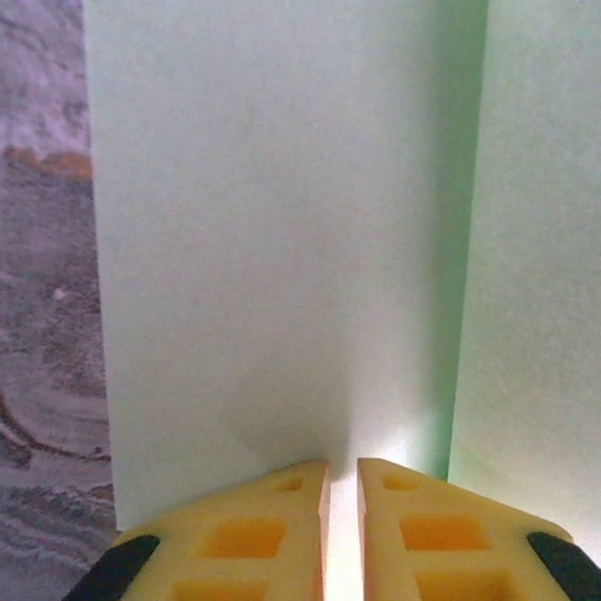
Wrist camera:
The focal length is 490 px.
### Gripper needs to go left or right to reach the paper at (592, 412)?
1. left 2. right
2

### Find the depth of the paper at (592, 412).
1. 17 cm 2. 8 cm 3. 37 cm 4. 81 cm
2

